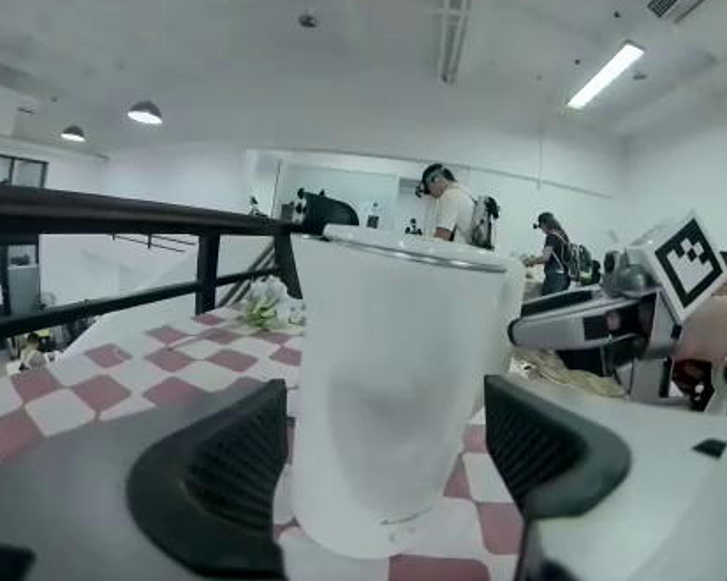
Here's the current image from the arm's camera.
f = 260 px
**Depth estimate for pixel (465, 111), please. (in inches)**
115.2 in.

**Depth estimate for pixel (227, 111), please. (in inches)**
139.3 in.

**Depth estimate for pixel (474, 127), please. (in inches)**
116.4 in.

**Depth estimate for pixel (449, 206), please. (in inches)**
59.9 in.

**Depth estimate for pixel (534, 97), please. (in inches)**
105.3 in.

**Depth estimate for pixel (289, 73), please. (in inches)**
125.9 in.

